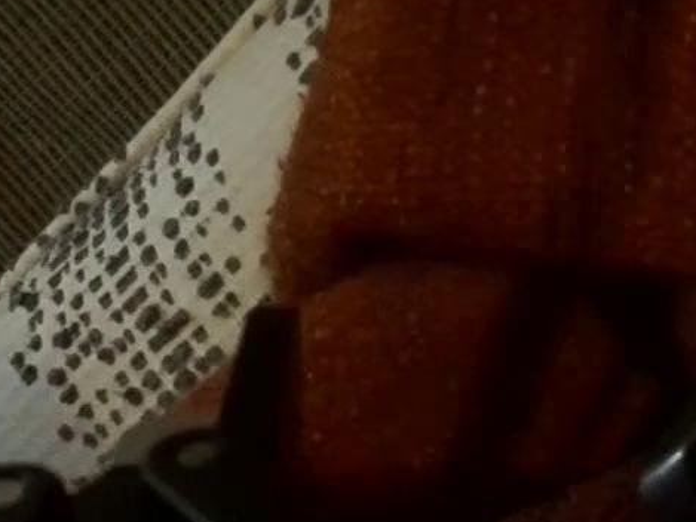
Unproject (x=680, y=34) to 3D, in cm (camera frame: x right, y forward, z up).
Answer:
(5.8, 18.5, 3.9)

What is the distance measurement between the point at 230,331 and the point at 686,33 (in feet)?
0.44

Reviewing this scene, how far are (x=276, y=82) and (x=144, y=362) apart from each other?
3.15 inches

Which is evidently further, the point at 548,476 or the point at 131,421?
the point at 131,421

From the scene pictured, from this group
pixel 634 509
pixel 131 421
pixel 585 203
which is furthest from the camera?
pixel 131 421

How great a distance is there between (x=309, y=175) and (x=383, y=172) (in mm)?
19

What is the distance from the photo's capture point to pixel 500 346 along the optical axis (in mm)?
208

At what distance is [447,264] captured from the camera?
20.4 cm

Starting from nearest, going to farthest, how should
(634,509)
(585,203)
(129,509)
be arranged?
(129,509) → (585,203) → (634,509)

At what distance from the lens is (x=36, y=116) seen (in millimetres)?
453

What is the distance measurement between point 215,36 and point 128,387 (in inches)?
7.33

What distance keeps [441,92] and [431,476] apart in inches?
3.06

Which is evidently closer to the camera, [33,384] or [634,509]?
[634,509]

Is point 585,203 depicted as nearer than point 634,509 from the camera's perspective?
Yes

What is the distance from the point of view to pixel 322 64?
212mm

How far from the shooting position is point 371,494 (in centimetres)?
21.9

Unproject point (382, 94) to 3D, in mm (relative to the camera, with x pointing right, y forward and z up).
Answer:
(6, 192, 30)

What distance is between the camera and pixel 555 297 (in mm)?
204

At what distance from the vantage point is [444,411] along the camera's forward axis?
21.3cm

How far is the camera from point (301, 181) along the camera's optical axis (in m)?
0.21

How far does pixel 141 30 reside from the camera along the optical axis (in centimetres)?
43.3

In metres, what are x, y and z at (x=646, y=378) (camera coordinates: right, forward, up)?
(0.059, 0.215, -0.023)

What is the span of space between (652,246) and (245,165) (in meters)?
0.12
